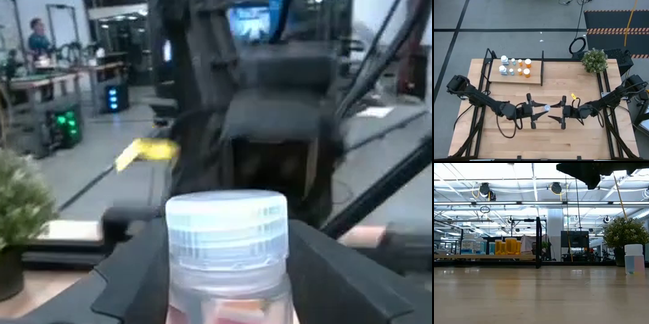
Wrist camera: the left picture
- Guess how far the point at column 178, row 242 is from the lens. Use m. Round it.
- About 0.10 m.
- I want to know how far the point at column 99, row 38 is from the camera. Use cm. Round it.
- About 521 cm.
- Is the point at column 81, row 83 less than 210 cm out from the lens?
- No.
